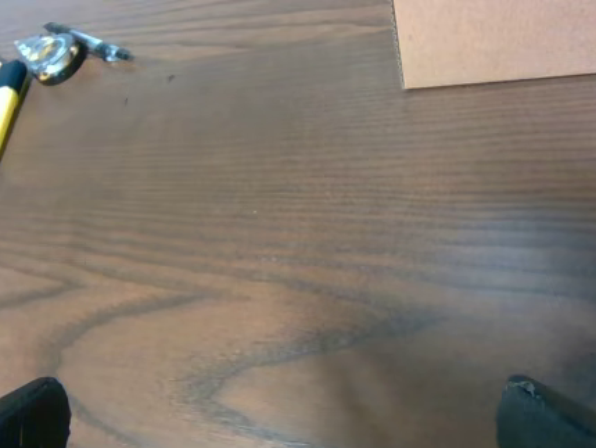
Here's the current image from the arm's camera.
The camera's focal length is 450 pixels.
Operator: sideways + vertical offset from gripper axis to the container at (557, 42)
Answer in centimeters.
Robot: 12.7 centimeters right, then 7.2 centimeters up
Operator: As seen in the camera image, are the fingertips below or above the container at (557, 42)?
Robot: below
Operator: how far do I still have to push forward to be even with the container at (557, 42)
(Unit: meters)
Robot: ~0.152 meters
